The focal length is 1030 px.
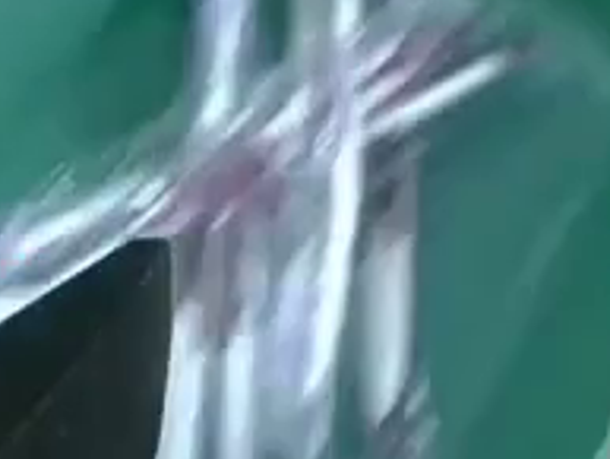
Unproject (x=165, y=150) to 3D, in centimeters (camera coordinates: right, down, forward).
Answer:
(-3.8, -2.2, 28.4)

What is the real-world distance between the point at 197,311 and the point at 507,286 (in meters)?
0.10

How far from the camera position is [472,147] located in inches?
12.75

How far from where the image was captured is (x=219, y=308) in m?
0.28

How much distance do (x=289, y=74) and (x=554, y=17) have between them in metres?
0.11

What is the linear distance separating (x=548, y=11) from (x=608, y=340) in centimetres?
13.5

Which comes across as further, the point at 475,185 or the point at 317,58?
the point at 475,185

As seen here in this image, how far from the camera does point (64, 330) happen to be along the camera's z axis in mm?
82

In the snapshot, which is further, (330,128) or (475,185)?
(475,185)

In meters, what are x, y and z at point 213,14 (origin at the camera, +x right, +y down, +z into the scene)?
(-0.026, -0.063, 0.293)

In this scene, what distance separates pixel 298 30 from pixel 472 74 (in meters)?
0.06

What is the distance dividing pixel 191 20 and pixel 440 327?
12.0 centimetres

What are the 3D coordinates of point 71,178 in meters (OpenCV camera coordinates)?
(-0.065, -0.015, 0.289)

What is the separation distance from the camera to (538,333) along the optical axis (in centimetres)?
30.1

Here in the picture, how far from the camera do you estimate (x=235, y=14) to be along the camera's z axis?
0.29m

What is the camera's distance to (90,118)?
0.979ft

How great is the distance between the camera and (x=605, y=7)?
0.34 m

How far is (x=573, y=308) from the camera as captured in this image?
0.29 m

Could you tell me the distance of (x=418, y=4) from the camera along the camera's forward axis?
1.033 ft
